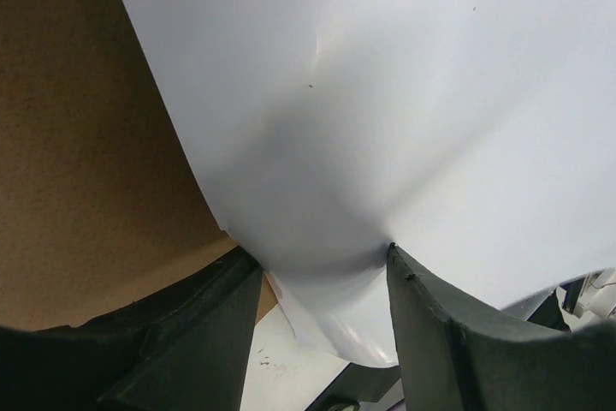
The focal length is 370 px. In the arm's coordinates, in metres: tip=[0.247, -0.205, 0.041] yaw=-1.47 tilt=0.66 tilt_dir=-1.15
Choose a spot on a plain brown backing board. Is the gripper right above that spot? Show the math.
Plain brown backing board: pixel (95, 227)
Spot straight below the gripper: (320, 251)
Error right in the image: about -0.069 m
Error up in the image: about 0.026 m
Image right, in the arm's axes = (cos(yaw), sin(yaw)) = (cos(-1.47), sin(-1.47)) = (0.101, -0.995)
Image up, in the arm's axes = (-sin(yaw), cos(yaw)) = (0.995, 0.101)
Move = error right * image right + error up * image up = -0.069 * (0.101, -0.995) + 0.026 * (0.995, 0.101) = (0.019, 0.071) m
Goal = tip + move = (0.247, -0.205) + (0.019, 0.071) = (0.266, -0.134) m
Length of the move = sqrt(0.019^2 + 0.071^2) = 0.073 m
Lined up (within 0.02 m)? 0.073 >= 0.02, so no
